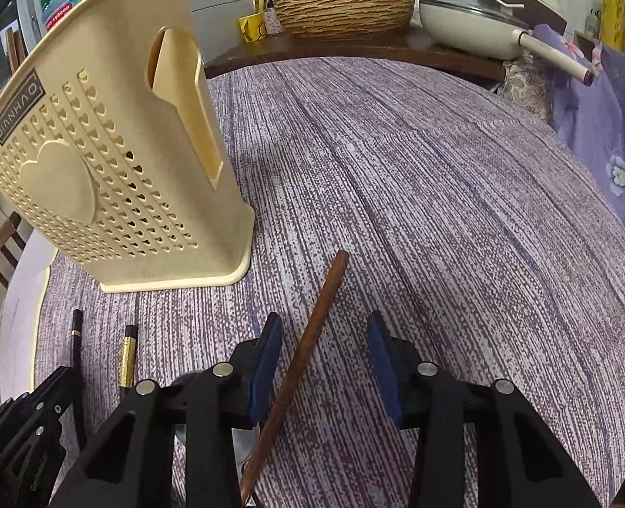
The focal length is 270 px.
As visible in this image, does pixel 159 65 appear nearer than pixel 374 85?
Yes

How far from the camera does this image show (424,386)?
65mm

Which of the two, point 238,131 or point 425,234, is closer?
point 425,234

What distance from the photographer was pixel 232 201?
5.54 inches

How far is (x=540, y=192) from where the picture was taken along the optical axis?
15.7 centimetres

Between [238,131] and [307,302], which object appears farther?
[238,131]

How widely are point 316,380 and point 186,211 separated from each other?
95 millimetres

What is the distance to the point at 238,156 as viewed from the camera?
0.22 meters

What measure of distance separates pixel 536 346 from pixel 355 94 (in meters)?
0.30

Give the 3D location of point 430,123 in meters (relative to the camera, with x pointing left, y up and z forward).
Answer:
(-0.115, 0.129, 0.223)

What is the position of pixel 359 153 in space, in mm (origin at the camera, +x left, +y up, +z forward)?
(-37, 81, 201)

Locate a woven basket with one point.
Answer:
[345,9]

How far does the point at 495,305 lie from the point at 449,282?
0.03 m

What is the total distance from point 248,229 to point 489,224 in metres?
0.16

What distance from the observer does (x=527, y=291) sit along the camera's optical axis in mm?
117

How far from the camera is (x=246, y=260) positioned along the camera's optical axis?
15.4cm

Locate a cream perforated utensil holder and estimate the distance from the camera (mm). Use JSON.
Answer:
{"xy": [106, 166], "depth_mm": 75}

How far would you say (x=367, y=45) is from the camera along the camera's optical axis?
0.44m

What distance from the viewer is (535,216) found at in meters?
0.14

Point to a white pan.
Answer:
(468, 22)
